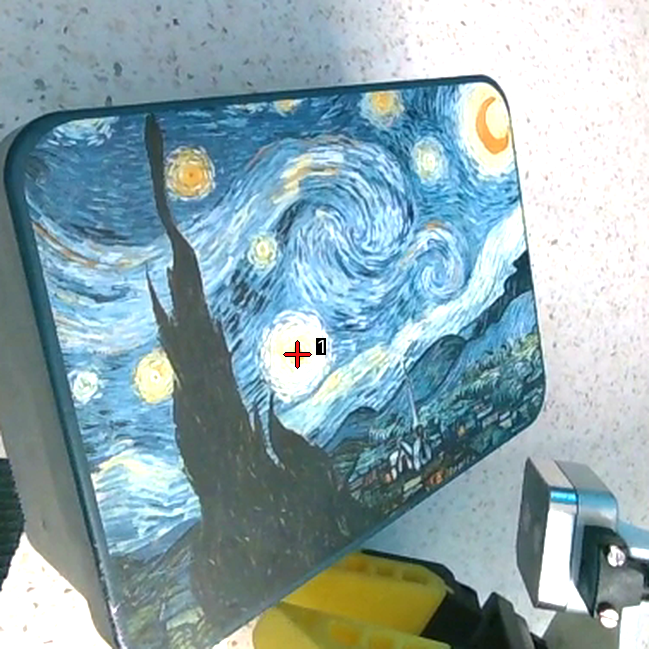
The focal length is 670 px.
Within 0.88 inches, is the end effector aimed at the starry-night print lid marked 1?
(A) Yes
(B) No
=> B
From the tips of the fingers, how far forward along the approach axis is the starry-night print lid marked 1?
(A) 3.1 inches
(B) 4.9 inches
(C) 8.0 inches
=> A
